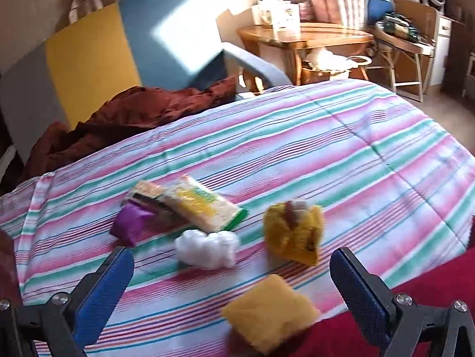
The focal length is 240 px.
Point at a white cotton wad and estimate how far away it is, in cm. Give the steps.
Position in the image: (206, 248)
Endpoints: (206, 270), (207, 234)
Apparent size = sqrt((207 - 206)**2 + (270 - 234)**2) = 36 px
Real size ~ 3.9 cm
Depth = focal length * real size / apparent size = 240 * 3.9 / 36 = 26.0 cm
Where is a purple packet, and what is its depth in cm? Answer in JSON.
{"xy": [129, 222], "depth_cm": 28.8}
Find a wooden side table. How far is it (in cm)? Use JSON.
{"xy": [309, 36], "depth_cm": 83.5}
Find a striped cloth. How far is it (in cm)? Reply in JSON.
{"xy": [309, 149], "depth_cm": 37.3}
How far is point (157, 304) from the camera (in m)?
0.230
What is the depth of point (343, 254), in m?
0.096
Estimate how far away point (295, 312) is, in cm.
16.5
